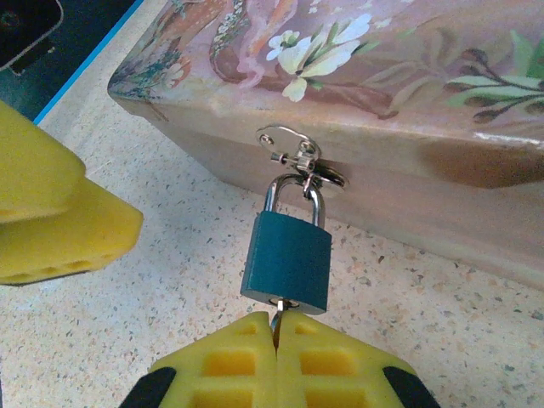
If a waterline drawn on the image rose steadily from its bottom edge, which of the small blue-grey metal padlock at <286, 263> or the small metal latch at <293, 155> would it reach last? The small metal latch.
Going from the top of the image toward the bottom, which do you get to later: the thin dark metal key at <277, 313> or the small metal latch at <293, 155>? The thin dark metal key.
